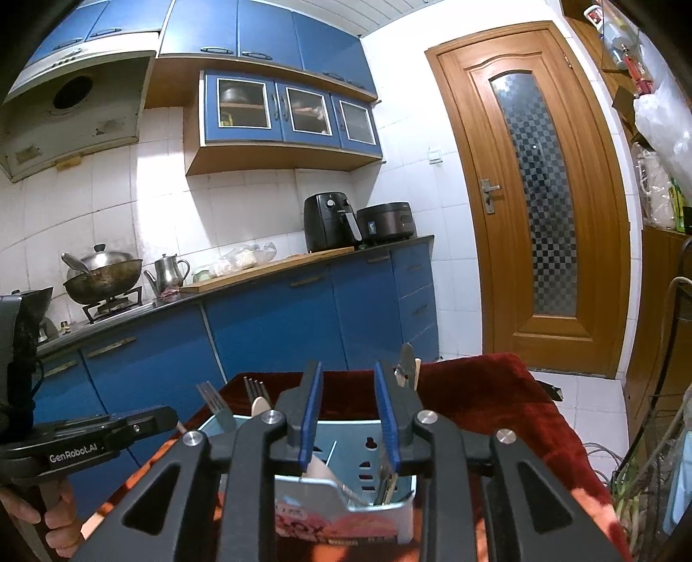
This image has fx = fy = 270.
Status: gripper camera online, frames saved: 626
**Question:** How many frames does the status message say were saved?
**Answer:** 626 frames

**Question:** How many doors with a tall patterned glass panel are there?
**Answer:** There is one door like that.

**Question:** From this vantage point, how far off is the caddy at [346, 437] (cm)? Format: JSON
**Answer:** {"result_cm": 20.0}

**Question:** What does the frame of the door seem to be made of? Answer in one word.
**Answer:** Wood

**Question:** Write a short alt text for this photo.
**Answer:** Robot gripper over cutlery in a kitchen

